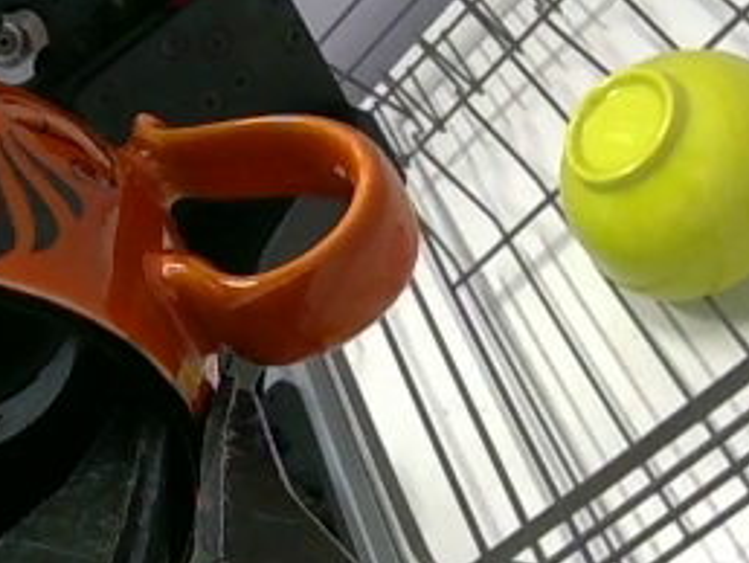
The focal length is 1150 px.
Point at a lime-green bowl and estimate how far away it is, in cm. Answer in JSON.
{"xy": [692, 158], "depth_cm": 44.8}
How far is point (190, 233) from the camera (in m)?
0.227
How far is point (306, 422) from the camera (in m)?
0.653
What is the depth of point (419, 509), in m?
0.585
